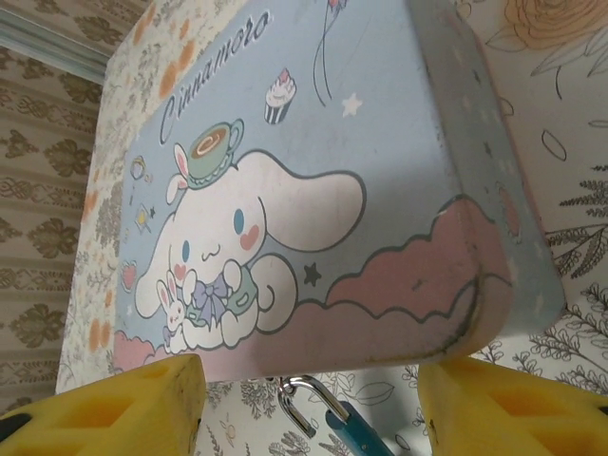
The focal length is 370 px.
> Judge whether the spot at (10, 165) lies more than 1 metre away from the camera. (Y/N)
N.
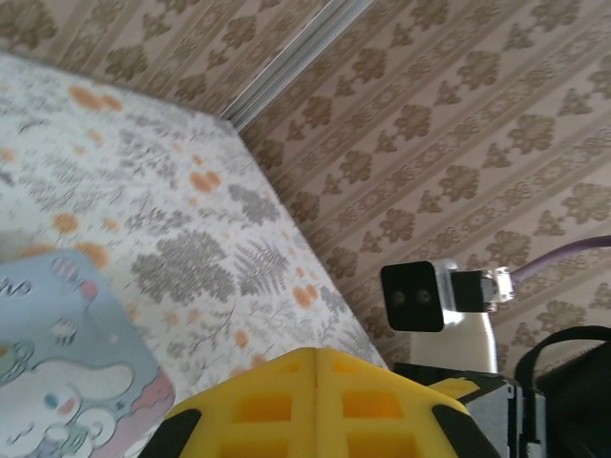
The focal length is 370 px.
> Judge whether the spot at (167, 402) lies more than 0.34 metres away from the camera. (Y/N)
N.
